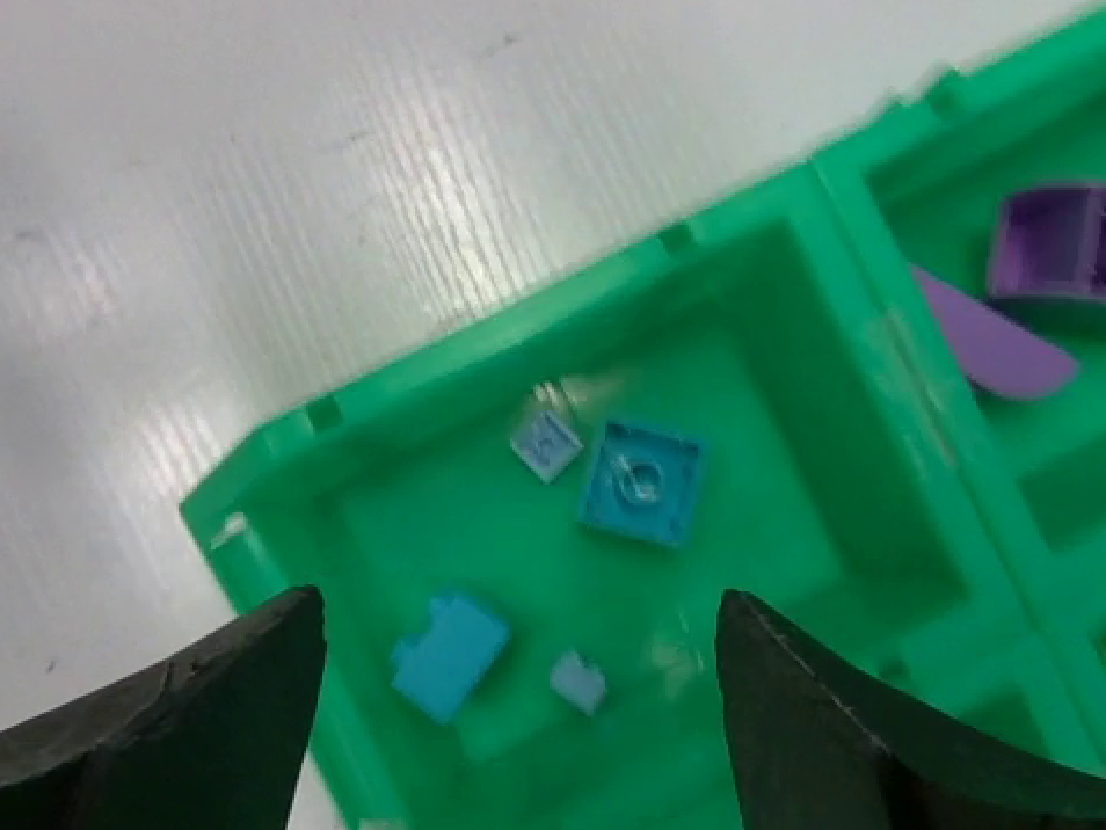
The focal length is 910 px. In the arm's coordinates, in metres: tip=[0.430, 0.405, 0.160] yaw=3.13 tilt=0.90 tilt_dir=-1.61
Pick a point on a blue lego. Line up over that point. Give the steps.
Blue lego: pixel (441, 664)
Where the gripper would land: (520, 568)
Offset right in the picture ≈ -0.022 m
Offset up in the picture ≈ -0.024 m
Picture right, in the arm's axes = (cos(yaw), sin(yaw)) = (cos(3.13), sin(3.13)) = (-1.000, 0.012)
Picture up, in the arm's axes = (-sin(yaw), cos(yaw)) = (-0.012, -1.000)
Move = offset right * picture right + offset up * picture up = -0.022 * (-1.000, 0.012) + (-0.024) * (-0.012, -1.000) = (0.022, 0.024) m
Target = tip + move = (0.430, 0.405) + (0.022, 0.024) = (0.452, 0.429) m
Distance to move = sqrt(0.022^2 + 0.024^2) = 0.033 m
Lined up already (within 0.02 m)? 0.033 >= 0.02, so no
